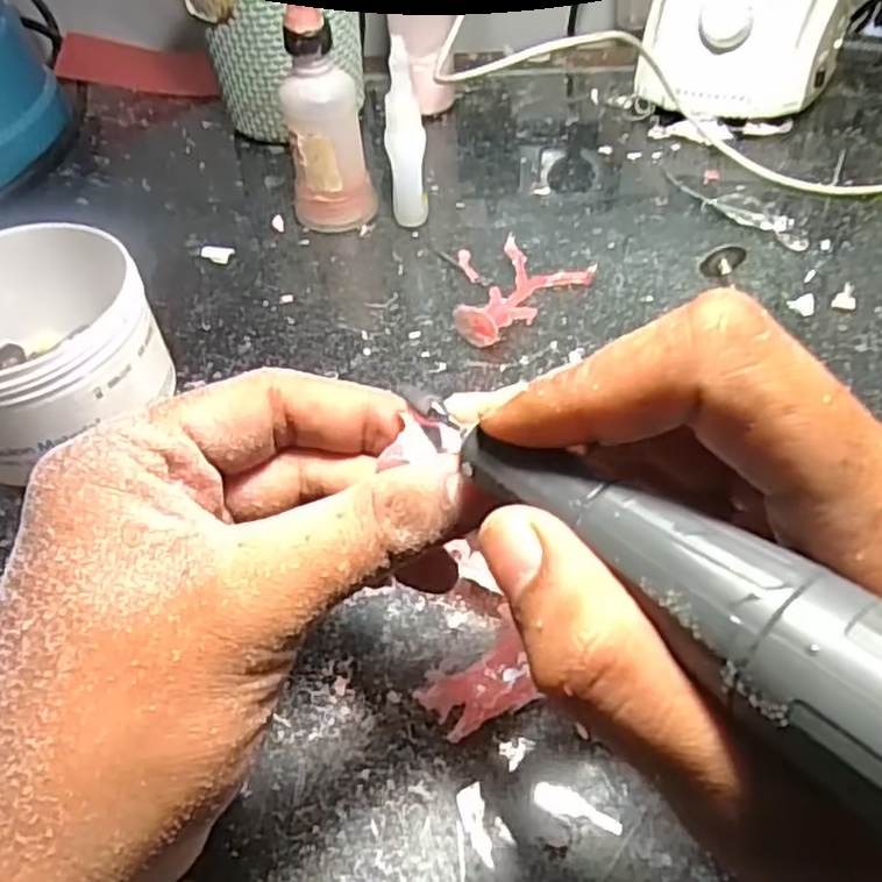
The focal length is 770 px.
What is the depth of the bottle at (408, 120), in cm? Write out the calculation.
Opposite edges: (401, 37), (408, 228)
Physical span ≈ 9.4 cm
Span in the image = √((408 − 401)² + (228 − 37)²) = 191 px
Depth = focal length × physical span ÷ span in the image = 770 × 9.4 ÷ 191 = 37.9 cm
